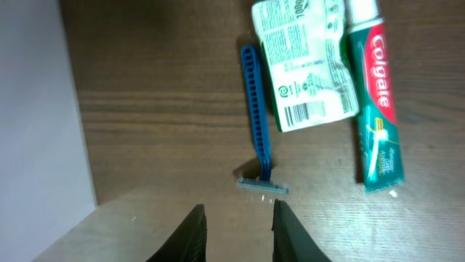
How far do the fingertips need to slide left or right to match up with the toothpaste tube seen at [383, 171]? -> right: 11.5 centimetres
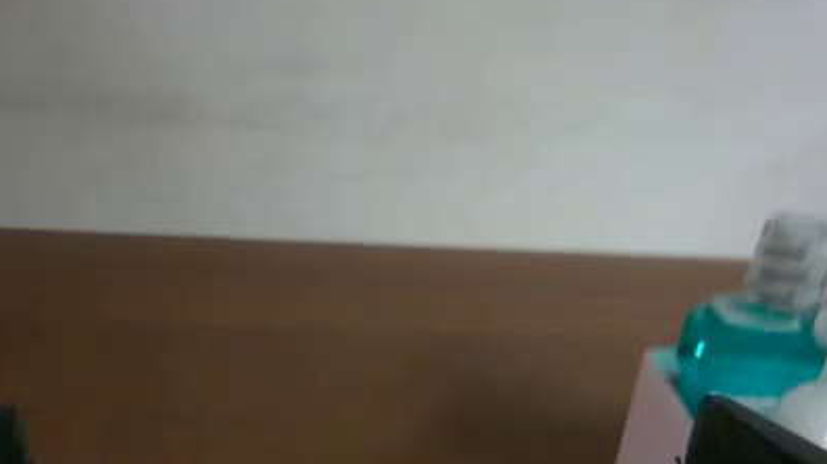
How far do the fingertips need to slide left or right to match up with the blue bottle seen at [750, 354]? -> right: 17.3 centimetres
